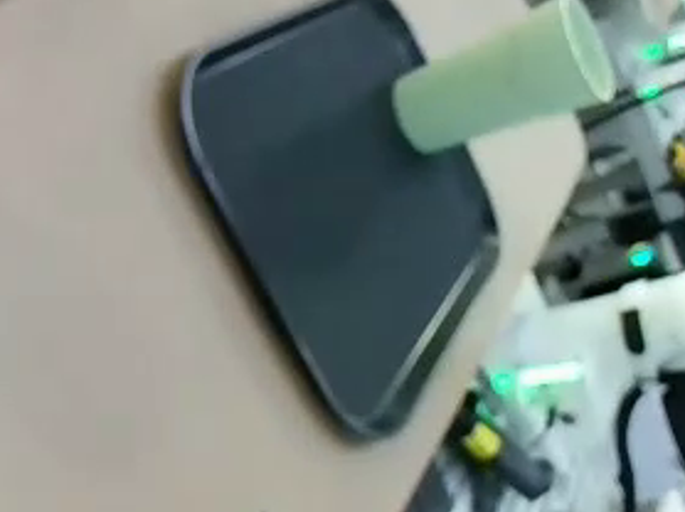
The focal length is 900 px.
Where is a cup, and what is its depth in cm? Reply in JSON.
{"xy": [545, 67], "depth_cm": 65.0}
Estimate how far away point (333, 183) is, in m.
0.60
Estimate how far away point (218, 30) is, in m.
0.54
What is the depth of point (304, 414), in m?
0.50
